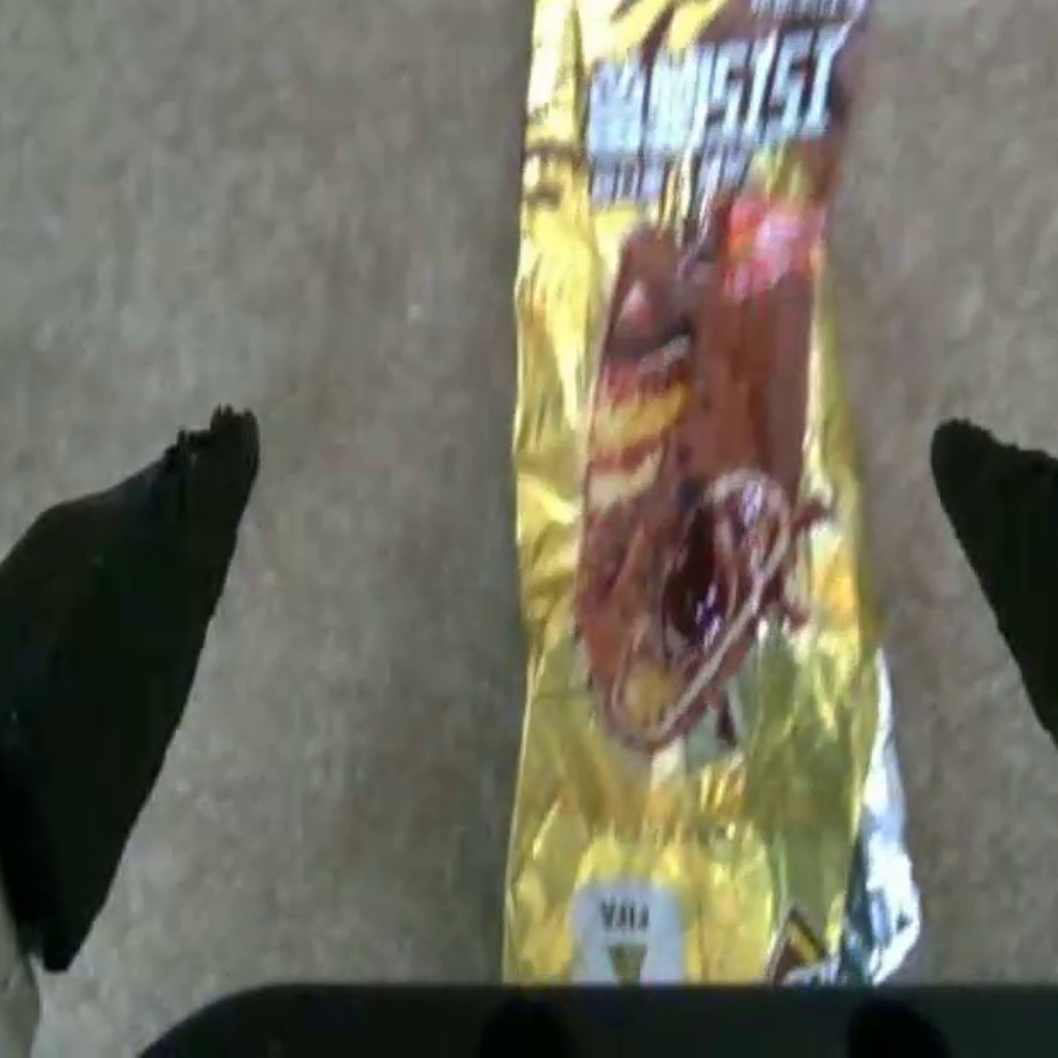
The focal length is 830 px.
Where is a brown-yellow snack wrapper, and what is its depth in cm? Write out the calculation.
Location: (693, 444)
Opposite edges: (514, 411), (848, 411)
Apparent span = 848 - 514 = 334 px
True span ≈ 7.0 cm
Depth = focal length * true span / apparent span = 830 * 7.0 / 334 = 17.4 cm
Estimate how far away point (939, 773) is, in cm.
16.2
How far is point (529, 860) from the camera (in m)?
0.145
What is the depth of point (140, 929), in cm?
16.0
